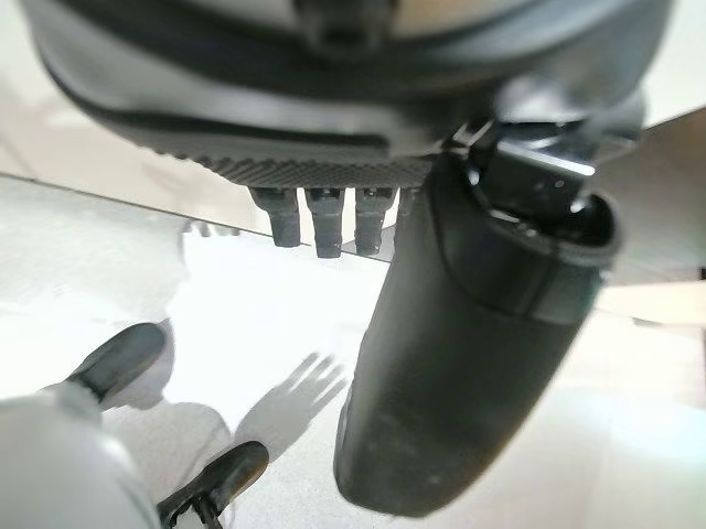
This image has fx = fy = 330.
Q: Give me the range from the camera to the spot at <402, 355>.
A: Somewhere near 6.0 centimetres.
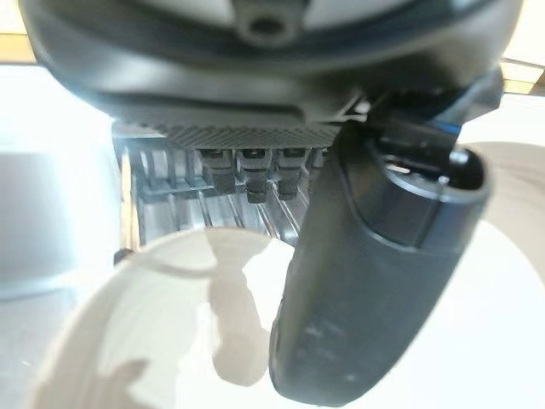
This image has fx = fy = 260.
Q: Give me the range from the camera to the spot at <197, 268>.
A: Somewhere near 13.5 centimetres.
